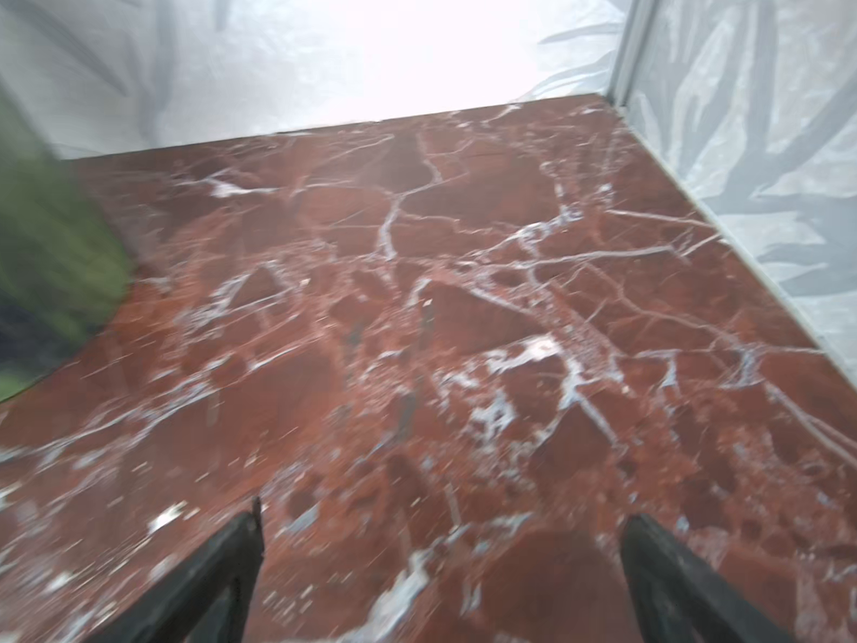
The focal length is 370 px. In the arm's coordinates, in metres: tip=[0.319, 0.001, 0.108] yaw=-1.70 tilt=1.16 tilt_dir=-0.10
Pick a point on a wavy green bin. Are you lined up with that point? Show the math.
Wavy green bin: at (30, 262)
Spot straight below the gripper: (445, 582)
Offset right in the image ~ -0.253 m
Offset up in the image ~ 0.151 m
Image right, in the arm's axes = (cos(yaw), sin(yaw)) = (cos(-1.70), sin(-1.70)) = (-0.129, -0.992)
Image up, in the arm's axes = (-sin(yaw), cos(yaw)) = (0.992, -0.129)
Move = offset right * image right + offset up * image up = -0.253 * (-0.129, -0.992) + 0.151 * (0.992, -0.129) = (0.182, 0.231) m
New position = tip + move = (0.319, 0.001) + (0.182, 0.231) = (0.501, 0.232) m
Distance to move = sqrt(0.182**2 + 0.231**2) = 0.294 m
Lined up (within 0.02 m)? 0.294 >= 0.02, so no
